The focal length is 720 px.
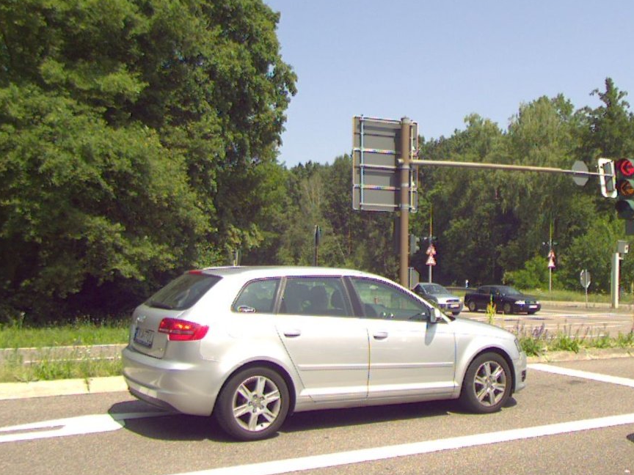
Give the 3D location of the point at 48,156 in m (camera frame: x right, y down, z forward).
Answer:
(-7.34, -2.11, 20.12)

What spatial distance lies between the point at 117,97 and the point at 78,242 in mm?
5260

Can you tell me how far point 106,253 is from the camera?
2257 centimetres

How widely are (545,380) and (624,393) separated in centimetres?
97

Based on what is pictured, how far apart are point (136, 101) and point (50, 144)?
814cm

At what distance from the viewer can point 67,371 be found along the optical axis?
8.14 meters

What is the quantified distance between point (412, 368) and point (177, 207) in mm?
19024

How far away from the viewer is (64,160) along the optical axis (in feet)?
65.7

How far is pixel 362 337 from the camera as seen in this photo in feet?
21.3

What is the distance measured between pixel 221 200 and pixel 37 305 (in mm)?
10456

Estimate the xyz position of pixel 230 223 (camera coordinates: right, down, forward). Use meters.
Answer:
(-3.97, -0.58, 33.43)

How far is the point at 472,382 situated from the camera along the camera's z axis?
7.28 metres

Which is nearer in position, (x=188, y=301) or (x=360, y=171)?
(x=188, y=301)

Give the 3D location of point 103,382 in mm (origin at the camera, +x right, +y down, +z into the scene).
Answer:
(-2361, 1546, 8045)

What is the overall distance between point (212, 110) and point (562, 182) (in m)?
59.1

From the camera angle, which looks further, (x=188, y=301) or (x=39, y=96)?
(x=39, y=96)

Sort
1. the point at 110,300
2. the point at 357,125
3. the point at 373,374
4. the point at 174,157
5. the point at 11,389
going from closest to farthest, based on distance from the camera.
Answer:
the point at 373,374 < the point at 11,389 < the point at 357,125 < the point at 174,157 < the point at 110,300

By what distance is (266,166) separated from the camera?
3853cm

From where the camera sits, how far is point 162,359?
5.74 m

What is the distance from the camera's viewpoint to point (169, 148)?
25221 millimetres

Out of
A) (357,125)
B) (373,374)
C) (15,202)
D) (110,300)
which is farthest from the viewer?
(110,300)

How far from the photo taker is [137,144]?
73.0 feet

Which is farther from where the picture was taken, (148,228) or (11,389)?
(148,228)
